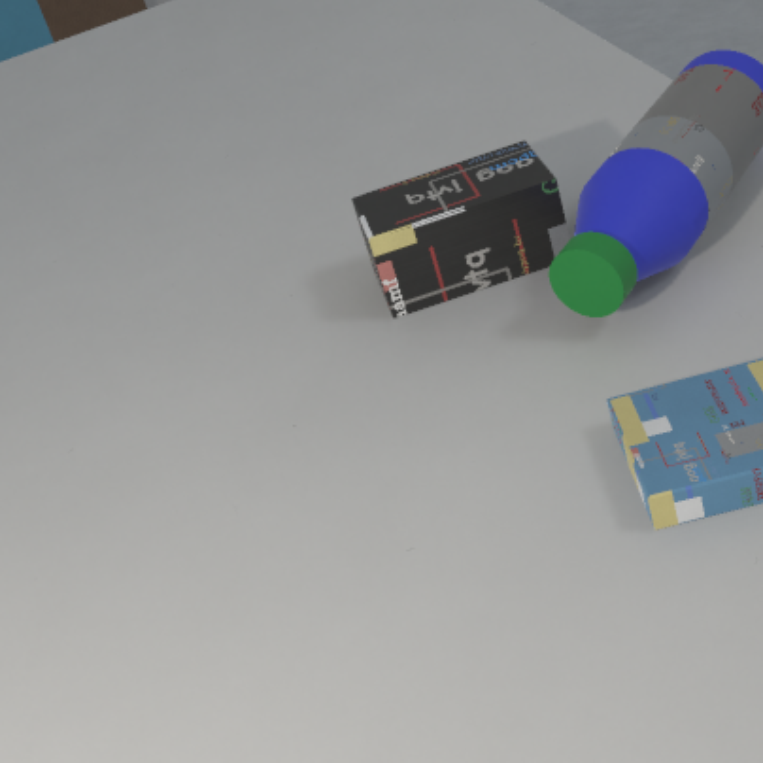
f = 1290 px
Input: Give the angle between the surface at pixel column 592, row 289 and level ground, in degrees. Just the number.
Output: 90
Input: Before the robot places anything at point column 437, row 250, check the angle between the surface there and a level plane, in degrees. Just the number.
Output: 90
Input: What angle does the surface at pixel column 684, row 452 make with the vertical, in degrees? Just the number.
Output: 90
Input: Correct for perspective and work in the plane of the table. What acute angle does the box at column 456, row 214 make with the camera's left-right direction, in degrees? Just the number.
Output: 11
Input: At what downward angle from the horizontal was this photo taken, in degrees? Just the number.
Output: 32
